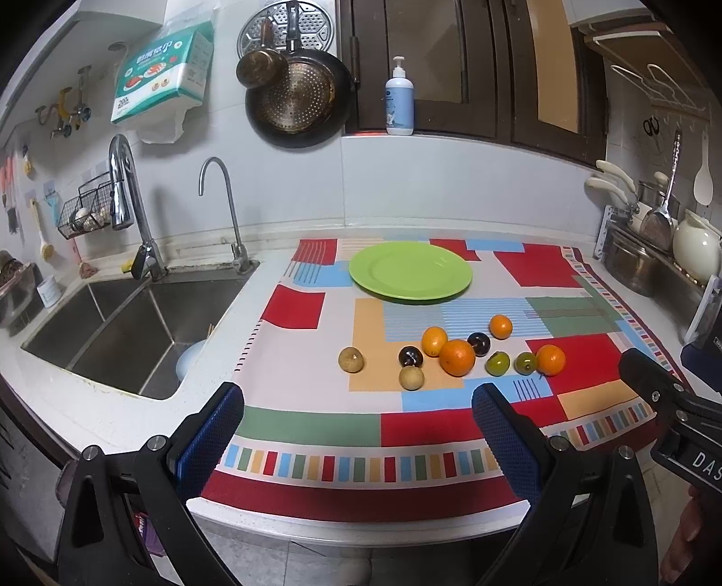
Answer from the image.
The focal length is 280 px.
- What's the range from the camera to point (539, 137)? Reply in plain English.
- Depth: 495 mm.
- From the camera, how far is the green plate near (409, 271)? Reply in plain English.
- 496 mm from the camera.
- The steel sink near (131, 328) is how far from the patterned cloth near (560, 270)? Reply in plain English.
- Around 1016 mm.
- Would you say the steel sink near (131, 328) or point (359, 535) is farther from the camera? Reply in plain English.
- Farther: the steel sink near (131, 328)
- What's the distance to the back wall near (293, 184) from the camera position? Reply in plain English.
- The back wall near (293, 184) sits about 556 mm away.
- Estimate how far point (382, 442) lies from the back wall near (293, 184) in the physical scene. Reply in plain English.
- roughly 535 mm
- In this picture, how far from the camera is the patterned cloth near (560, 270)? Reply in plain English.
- Depth: 504 mm.
